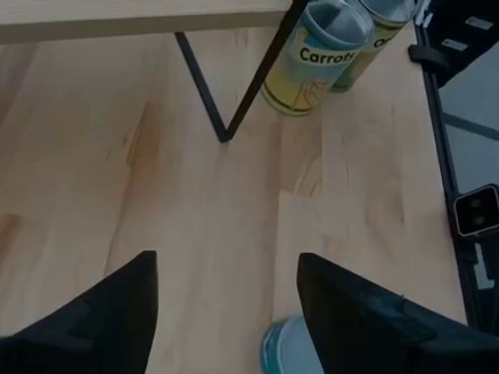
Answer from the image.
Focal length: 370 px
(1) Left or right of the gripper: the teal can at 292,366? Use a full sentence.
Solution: To reach the teal can at 292,366, the hand has to go right.
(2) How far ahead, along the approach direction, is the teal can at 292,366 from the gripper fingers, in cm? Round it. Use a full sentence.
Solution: Measured along the approach axis, the fingertips are short of the teal can at 292,366 by 11 cm.
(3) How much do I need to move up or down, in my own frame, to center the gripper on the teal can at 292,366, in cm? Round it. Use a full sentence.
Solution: In the wrist view, the vertical jog that puts the tool tip in line with the teal can at 292,366 is 14 cm down.
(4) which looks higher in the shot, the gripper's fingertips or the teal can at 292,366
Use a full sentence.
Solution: In the shot, the gripper's fingertips appear higher than the teal can at 292,366.
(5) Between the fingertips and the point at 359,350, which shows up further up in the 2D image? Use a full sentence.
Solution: The fingertips are further up in the 2D image.
